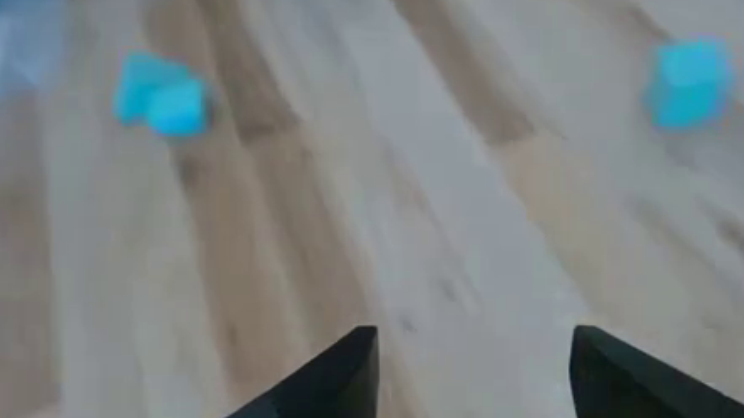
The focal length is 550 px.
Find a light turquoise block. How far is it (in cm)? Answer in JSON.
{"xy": [176, 117], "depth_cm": 34.5}
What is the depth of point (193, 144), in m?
0.353
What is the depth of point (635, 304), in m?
0.254
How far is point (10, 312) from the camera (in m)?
0.315
